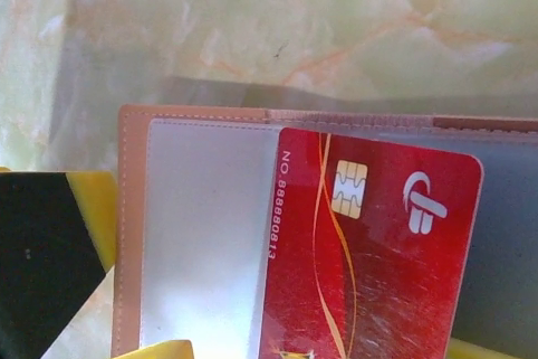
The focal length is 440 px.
Left or right: which direction should I push the red card @ 378,286 to close its gap with the photo's centre line?
left
Plotting raw top-origin pixel (x, y) centers on a standard y-up chart, which point sits nearer the chart's bottom, the gold chip @ 349,189 or the red card @ 378,286?
the gold chip
Suppose another picture is butted against this photo's right edge. Is the card holder @ 131,253 nearer that shared border than the opposite edge?
no
